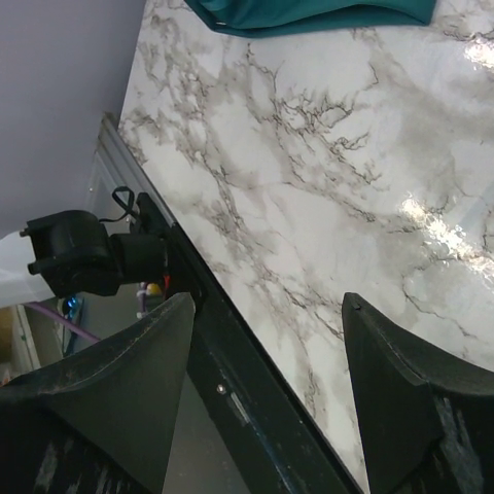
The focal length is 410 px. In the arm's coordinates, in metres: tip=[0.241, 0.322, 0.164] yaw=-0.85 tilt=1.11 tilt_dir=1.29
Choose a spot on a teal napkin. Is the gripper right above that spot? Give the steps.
Teal napkin: pixel (240, 18)
Spot straight below the gripper: (449, 275)
Gap right in the picture ≈ -0.172 m
Gap up in the picture ≈ 0.221 m
Picture right, in the arm's axes = (cos(yaw), sin(yaw)) = (cos(-0.85), sin(-0.85)) = (0.660, -0.751)
Picture up, in the arm's axes = (-sin(yaw), cos(yaw)) = (0.751, 0.660)
Move = gap right × picture right + gap up × picture up = -0.172 × (0.660, -0.751) + 0.221 × (0.751, 0.660) = (0.052, 0.275) m
New position = tip + move = (0.241, 0.322) + (0.052, 0.275) = (0.293, 0.597) m
Length of the move = √(0.052² + 0.275²) = 0.280 m
Lined up (within 0.02 m)? 0.280 ≥ 0.02, so no
